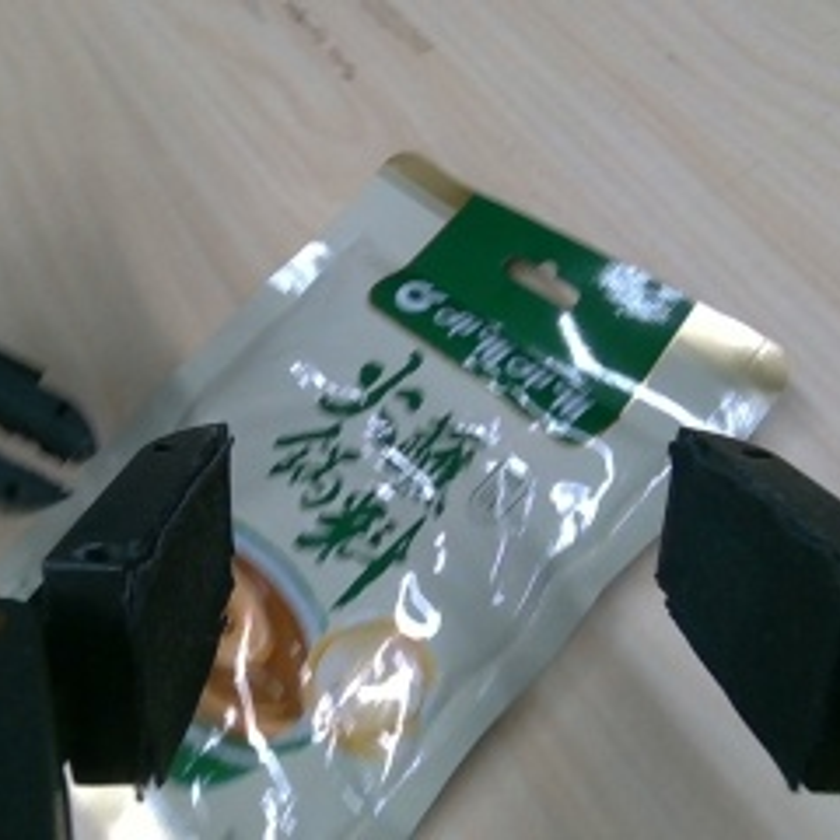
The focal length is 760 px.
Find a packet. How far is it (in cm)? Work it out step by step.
Position in the image: (460, 376)
Edge pixels: (175, 376), (530, 677)
Size in pixels = √((530 - 175)² + (677 - 376)²) = 465 px
Physical size ≈ 12.7 cm
Depth = focal length · physical size / size in pixels = 760 · 12.7 / 465 = 20.8 cm
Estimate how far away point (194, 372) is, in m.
0.22
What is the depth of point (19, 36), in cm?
30.2
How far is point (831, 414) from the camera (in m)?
0.18
